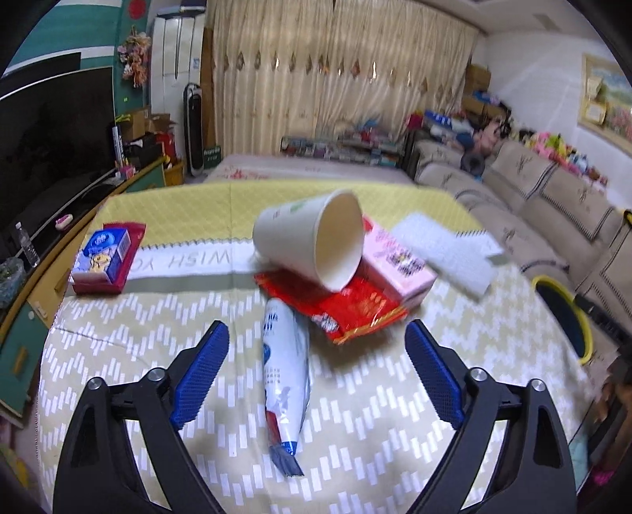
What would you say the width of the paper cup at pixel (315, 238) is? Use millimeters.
82 millimeters.
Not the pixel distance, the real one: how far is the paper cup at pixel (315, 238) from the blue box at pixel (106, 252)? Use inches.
8.2 inches.
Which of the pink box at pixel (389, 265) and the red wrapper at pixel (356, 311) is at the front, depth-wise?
The red wrapper.
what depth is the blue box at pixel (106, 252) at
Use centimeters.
17.6 centimeters.
